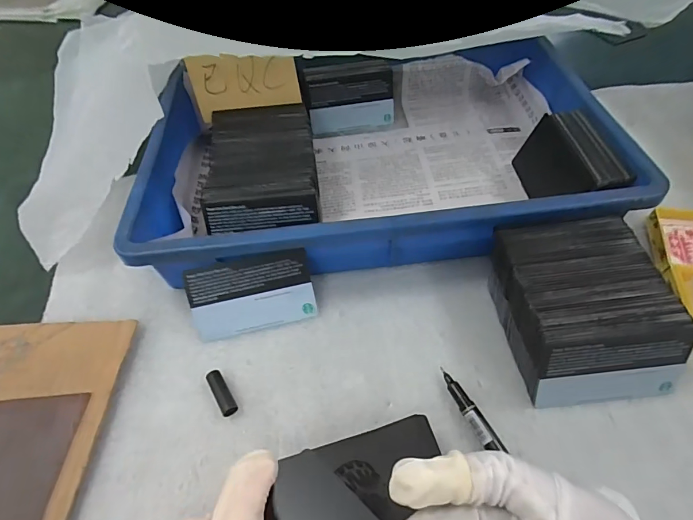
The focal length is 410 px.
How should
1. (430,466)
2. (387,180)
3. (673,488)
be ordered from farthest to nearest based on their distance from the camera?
(387,180) > (673,488) > (430,466)

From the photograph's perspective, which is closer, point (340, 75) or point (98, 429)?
point (98, 429)

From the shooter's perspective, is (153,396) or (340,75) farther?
(340,75)

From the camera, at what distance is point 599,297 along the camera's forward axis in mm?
243

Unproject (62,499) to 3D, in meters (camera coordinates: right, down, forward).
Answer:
(-0.160, 0.135, 0.234)

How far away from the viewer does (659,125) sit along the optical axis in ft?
1.334

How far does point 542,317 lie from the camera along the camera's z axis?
0.776 feet

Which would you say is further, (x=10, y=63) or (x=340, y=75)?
(x=10, y=63)

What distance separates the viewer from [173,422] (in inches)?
10.26

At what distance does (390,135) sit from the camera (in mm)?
423

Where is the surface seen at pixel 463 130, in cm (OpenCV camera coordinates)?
(11.7, -12.9, 41.3)

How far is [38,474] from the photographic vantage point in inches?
9.54

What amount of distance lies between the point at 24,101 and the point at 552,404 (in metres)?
0.627

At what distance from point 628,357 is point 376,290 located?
0.162m

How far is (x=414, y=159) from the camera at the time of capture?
396 millimetres

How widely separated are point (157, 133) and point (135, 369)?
0.190 metres

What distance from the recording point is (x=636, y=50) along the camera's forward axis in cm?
48.7

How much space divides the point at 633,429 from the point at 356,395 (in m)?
0.166

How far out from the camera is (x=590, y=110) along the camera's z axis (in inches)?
13.20

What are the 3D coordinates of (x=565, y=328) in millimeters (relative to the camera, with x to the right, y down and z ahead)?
(122, 38, 232)

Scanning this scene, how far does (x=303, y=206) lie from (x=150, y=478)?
20.0 cm

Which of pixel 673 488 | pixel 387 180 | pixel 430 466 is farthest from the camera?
pixel 387 180

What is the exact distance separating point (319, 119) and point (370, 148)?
0.203 feet
